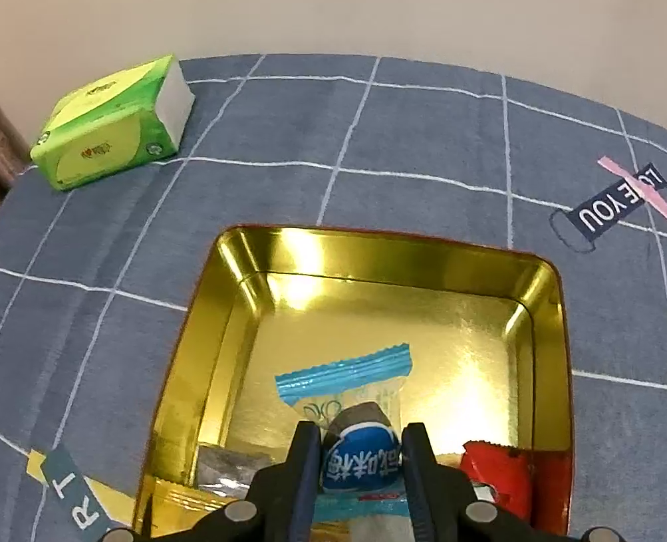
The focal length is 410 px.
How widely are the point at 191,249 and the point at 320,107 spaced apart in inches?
6.55

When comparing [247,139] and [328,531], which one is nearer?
[328,531]

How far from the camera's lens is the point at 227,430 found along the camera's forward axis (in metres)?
0.196

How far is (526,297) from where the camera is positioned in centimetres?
20.8

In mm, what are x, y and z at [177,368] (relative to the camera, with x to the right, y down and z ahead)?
(-72, 43, 173)

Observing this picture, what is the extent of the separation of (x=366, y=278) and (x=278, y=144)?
0.145m

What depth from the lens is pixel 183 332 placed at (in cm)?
17.8

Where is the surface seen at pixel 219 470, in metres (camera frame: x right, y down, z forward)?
(-0.053, 0.087, 0.162)

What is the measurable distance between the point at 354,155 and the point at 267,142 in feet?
0.238

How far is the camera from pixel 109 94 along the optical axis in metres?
0.290

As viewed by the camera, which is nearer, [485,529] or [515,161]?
[485,529]

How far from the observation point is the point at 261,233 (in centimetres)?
21.0

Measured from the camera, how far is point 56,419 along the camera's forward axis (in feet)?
0.678

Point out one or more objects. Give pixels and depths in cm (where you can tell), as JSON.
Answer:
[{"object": "gold tin", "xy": [549, 331], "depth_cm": 18.0}, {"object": "blue candy", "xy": [354, 437], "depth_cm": 10.4}, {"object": "blue-wrapped snack", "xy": [350, 398]}]

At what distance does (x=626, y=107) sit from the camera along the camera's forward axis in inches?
12.57

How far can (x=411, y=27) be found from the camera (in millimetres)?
345

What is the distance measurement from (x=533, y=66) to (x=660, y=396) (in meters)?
0.317

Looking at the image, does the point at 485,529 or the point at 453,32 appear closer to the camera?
the point at 485,529
